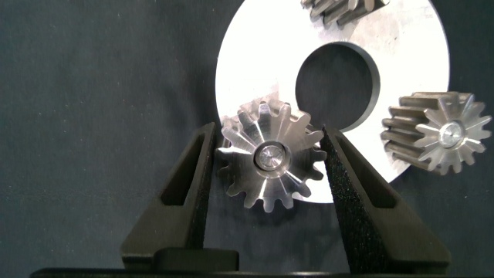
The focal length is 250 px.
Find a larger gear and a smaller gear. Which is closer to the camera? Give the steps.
Larger gear: pixel (272, 154), depth ≈ 10.5 cm
Smaller gear: pixel (434, 134), depth ≈ 12.7 cm
Depths: 10.5 < 12.7
Answer: larger gear
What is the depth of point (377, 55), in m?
0.145
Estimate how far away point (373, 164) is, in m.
0.156
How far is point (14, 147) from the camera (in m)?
0.134
